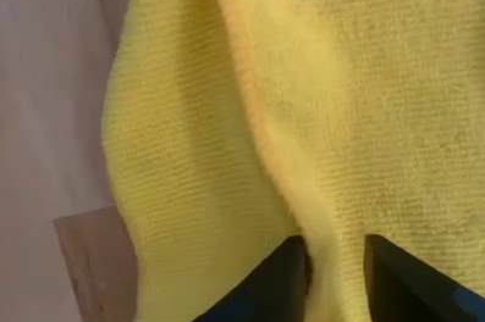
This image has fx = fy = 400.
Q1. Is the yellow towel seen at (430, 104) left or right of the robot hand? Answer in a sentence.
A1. That's right.

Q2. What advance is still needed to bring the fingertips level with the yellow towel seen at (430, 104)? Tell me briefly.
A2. Roughly 0.017 metres.

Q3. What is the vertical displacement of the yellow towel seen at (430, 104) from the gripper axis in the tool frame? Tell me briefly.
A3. Target offset 0.038 metres up.

